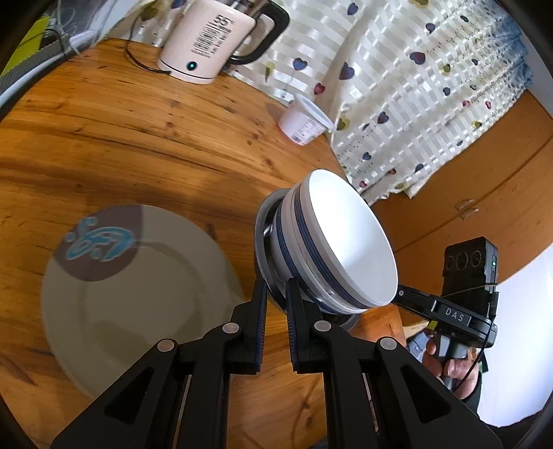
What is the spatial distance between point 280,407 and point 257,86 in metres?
0.705

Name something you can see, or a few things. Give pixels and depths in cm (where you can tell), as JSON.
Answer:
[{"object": "heart-patterned curtain", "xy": [415, 86], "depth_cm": 49.6}, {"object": "white yogurt tub", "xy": [304, 121], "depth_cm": 40.9}, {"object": "round wooden table", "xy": [145, 145], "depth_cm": 19.8}, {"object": "large grey plate", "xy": [138, 294], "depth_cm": 11.8}, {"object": "cream electric kettle", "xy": [211, 38]}]

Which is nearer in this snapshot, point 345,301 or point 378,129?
point 345,301

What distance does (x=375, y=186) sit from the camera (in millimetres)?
1008

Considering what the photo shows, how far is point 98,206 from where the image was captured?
0.454 feet

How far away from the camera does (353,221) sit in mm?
185

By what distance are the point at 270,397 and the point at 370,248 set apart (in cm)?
17.0

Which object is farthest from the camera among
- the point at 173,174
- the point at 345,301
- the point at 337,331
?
the point at 173,174

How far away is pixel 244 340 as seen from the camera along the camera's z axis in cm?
7.4

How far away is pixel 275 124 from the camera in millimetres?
456

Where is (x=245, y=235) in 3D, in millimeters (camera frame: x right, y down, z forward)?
(-33, 4, 237)

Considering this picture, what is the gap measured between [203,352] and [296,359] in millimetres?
33

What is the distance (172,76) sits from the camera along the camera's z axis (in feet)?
0.970

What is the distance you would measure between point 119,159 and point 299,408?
0.323 metres

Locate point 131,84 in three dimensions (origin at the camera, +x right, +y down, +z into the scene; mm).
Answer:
(-228, -234, 217)

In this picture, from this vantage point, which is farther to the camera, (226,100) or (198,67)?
(226,100)

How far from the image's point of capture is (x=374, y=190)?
1.020 metres

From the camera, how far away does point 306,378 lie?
19.0 centimetres
